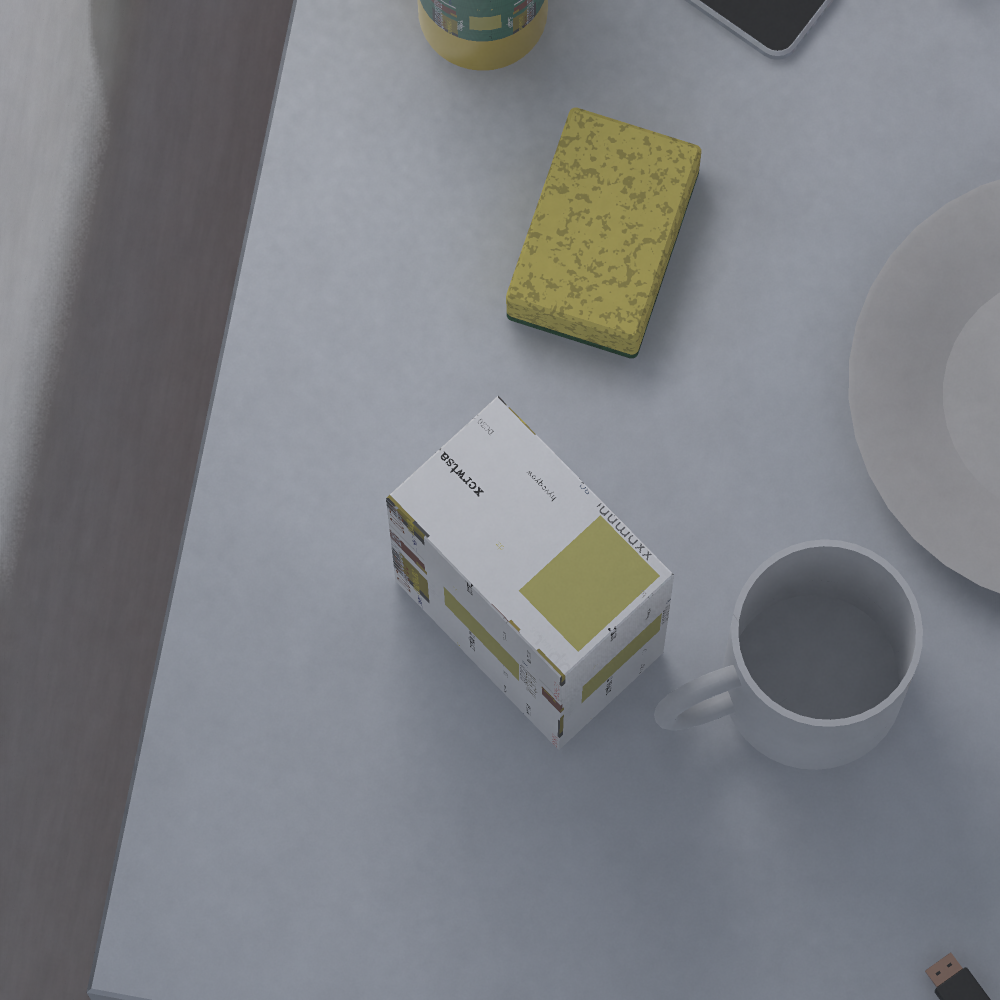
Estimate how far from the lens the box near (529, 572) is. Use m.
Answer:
1.93 meters
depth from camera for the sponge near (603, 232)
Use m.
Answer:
2.10 meters
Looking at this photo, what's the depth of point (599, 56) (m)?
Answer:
2.15 meters
